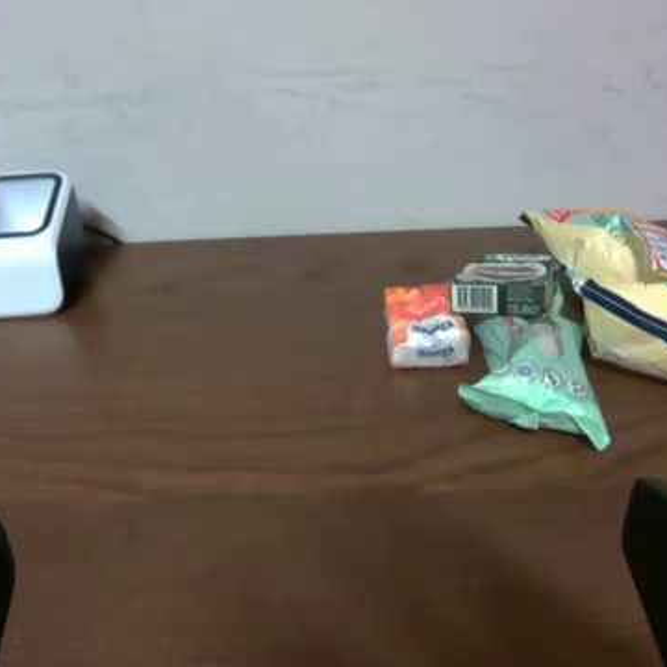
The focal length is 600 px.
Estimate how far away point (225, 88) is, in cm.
53.1
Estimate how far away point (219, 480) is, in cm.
33.4
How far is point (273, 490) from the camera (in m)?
0.326
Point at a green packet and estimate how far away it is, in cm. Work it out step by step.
Location: (534, 391)
Edge pixels: (462, 398), (584, 366)
Apparent size = sqrt((584 - 462)**2 + (398 - 366)**2) = 126 px
Real size ~ 7.4 cm
Depth = focal length * real size / apparent size = 600 * 7.4 / 126 = 35.2 cm
